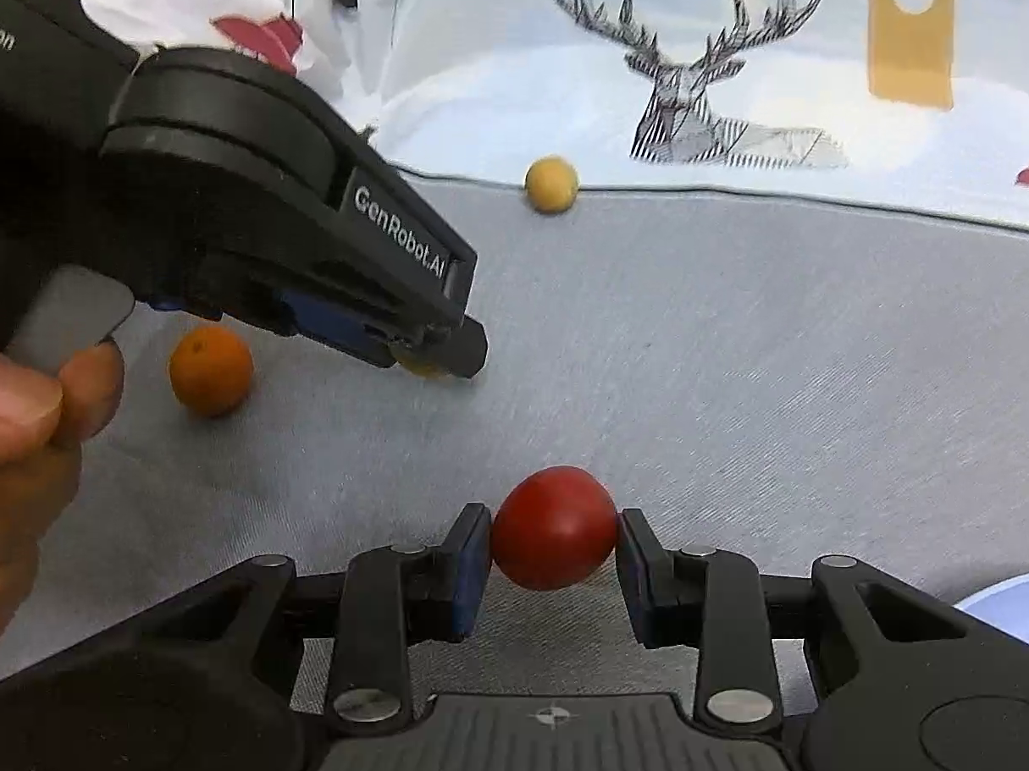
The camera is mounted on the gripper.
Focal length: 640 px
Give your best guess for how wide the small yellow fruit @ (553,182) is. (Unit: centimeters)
2.6 cm
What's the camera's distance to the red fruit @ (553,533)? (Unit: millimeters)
129 mm
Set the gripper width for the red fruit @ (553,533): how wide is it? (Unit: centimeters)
2.9 cm
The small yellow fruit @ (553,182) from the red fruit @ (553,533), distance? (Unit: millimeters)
211 mm
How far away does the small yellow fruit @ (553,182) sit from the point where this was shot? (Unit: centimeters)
29.8 cm
